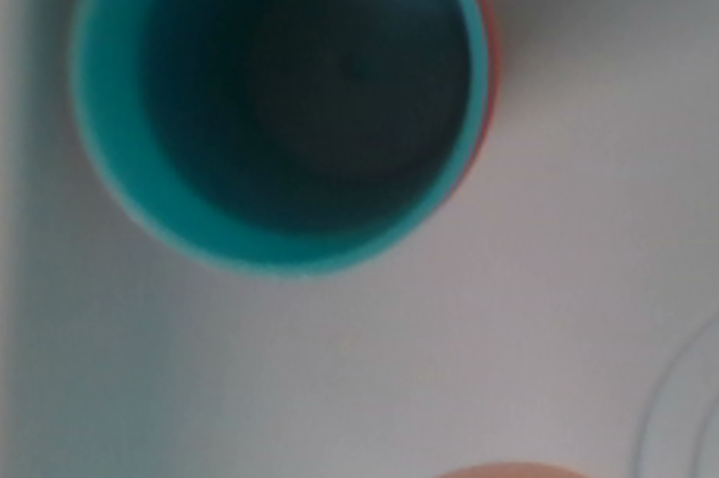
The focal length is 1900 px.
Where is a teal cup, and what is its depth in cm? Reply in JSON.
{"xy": [282, 51], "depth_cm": 24.4}
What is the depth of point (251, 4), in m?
0.237
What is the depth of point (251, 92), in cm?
24.3
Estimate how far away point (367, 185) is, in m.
0.239
